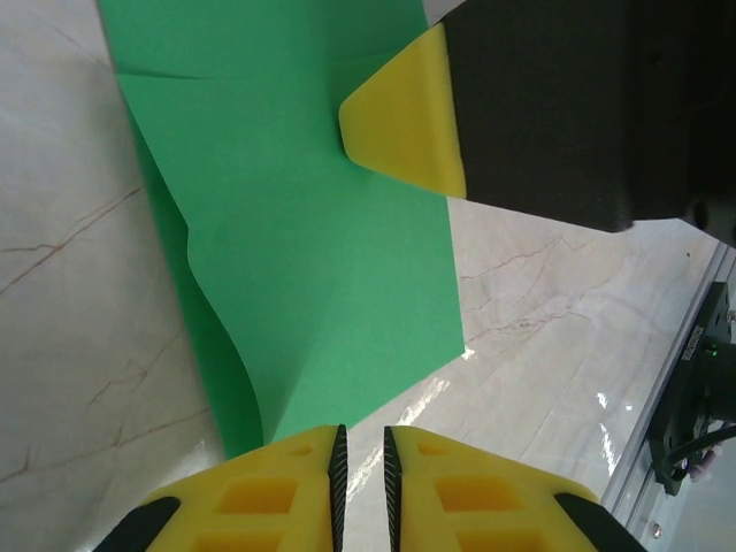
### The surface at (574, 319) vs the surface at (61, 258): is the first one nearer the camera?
nope

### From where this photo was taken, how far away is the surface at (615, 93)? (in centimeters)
8.0 centimeters

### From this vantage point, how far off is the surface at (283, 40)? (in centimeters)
10.8 centimeters

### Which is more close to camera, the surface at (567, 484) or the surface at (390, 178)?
the surface at (567, 484)

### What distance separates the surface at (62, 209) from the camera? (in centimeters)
8.1 centimeters

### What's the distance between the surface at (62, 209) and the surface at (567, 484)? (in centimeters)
9.5 centimeters

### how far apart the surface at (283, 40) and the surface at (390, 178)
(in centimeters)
4.7 centimeters

